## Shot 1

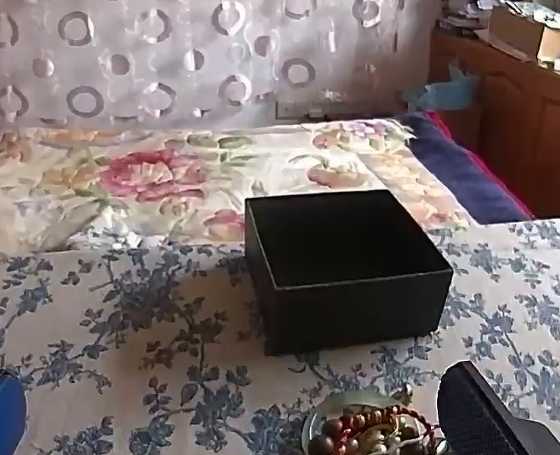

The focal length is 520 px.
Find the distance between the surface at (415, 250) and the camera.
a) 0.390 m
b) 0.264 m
a
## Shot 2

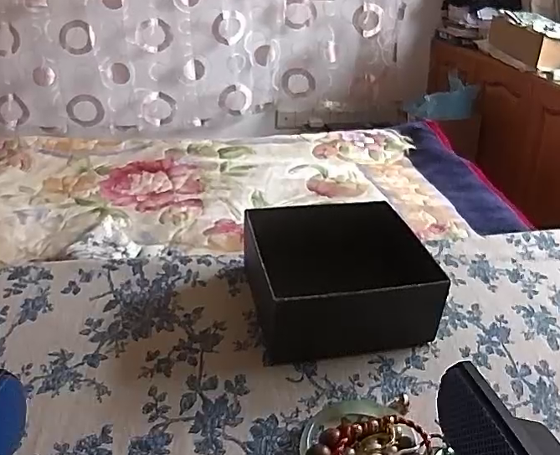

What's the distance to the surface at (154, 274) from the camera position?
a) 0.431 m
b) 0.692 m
a
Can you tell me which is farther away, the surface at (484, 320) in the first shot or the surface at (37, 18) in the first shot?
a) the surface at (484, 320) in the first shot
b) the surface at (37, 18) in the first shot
b
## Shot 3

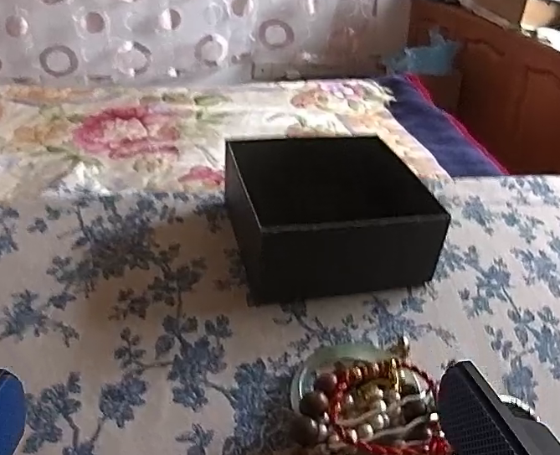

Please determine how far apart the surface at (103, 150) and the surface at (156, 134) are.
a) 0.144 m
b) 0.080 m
a
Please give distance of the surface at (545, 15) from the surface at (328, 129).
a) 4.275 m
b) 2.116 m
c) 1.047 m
c
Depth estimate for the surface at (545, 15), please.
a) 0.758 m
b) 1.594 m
b
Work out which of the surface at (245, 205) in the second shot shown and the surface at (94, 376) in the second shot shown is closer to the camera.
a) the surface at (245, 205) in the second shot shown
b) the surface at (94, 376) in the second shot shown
b
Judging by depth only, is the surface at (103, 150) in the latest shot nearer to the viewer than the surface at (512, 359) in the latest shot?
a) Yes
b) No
b
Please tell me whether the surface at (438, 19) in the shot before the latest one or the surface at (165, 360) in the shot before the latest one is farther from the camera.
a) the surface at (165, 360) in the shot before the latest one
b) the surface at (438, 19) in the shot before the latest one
b
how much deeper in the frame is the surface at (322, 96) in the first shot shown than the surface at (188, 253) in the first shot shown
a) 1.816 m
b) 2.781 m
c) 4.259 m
a
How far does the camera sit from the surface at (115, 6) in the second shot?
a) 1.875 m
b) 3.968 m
a
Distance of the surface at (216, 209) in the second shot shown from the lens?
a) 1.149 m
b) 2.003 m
a
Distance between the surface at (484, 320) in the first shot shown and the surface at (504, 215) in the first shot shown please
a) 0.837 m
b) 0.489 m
a
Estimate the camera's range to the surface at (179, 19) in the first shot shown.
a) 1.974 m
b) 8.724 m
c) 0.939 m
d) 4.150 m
a
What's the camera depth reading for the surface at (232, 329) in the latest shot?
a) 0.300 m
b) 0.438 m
a
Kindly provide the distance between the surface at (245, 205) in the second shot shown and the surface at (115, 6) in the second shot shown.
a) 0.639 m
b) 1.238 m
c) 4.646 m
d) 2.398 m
b
